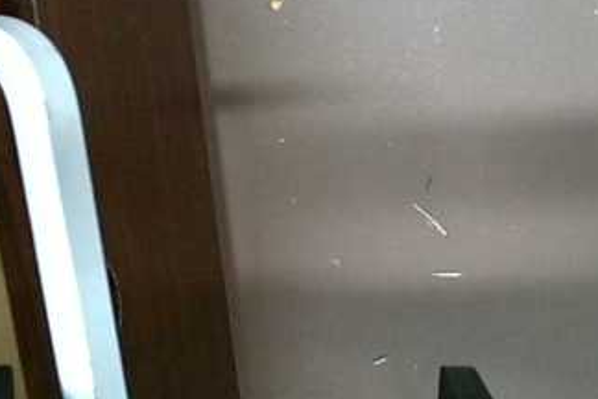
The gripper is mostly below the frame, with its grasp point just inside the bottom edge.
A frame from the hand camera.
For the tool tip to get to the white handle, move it 1 inch to the left, 3 inches up and 1 inch back.
